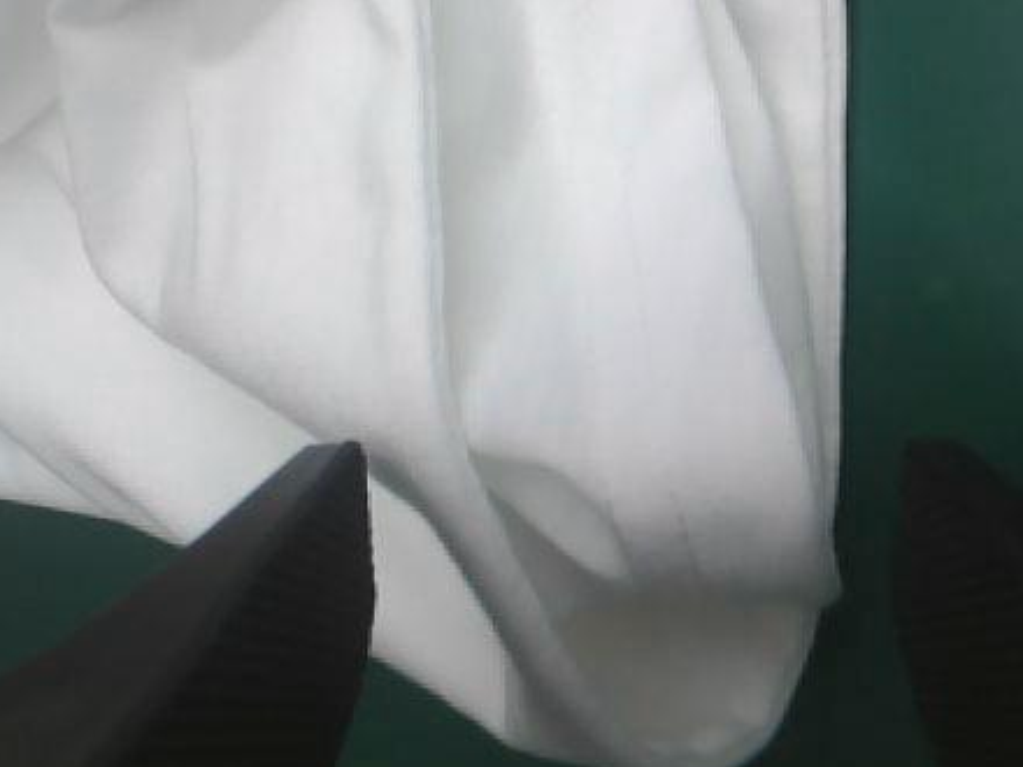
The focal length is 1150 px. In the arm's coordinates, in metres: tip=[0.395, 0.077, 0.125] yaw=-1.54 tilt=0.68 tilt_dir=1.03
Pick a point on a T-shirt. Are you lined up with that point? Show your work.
T-shirt: pixel (454, 138)
Spot straight below the gripper: (719, 486)
Error right in the picture ≈ -0.036 m
Error up in the picture ≈ 0.042 m
Picture right, in the arm's axes = (cos(yaw), sin(yaw)) = (cos(-1.54), sin(-1.54)) = (0.031, -1.000)
Picture up, in the arm's axes = (-sin(yaw), cos(yaw)) = (1.000, 0.031)
Move = error right × picture right + error up × picture up = -0.036 × (0.031, -1.000) + 0.042 × (1.000, 0.031) = (0.041, 0.037) m
New position = tip + move = (0.395, 0.077) + (0.041, 0.037) = (0.436, 0.114) m
Length of the move = √(0.041² + 0.037²) = 0.055 m
Lined up (within 0.02 m)? 0.055 ≥ 0.02, so no
